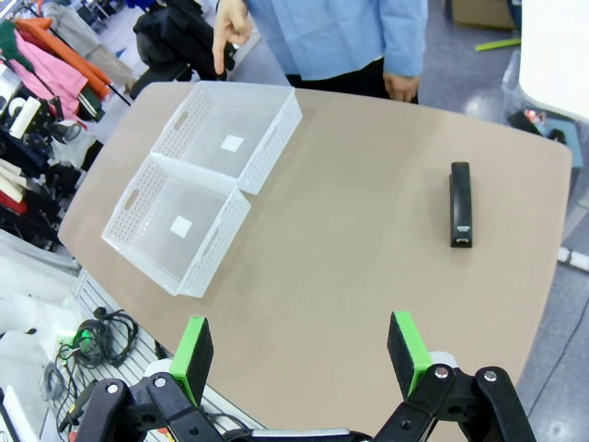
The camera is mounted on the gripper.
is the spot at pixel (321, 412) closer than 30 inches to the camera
Yes.
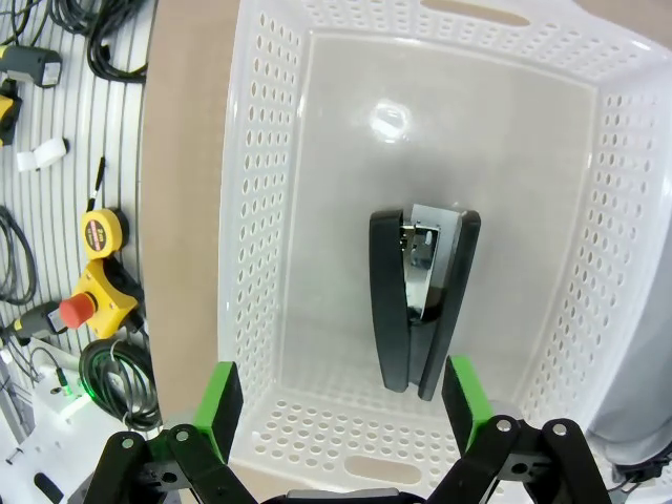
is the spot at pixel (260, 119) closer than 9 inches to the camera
Yes.
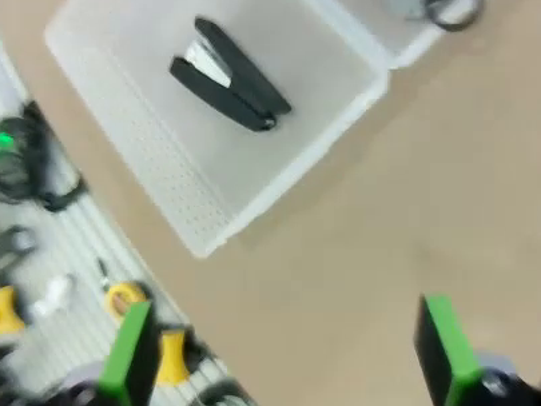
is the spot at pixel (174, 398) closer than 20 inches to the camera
No.
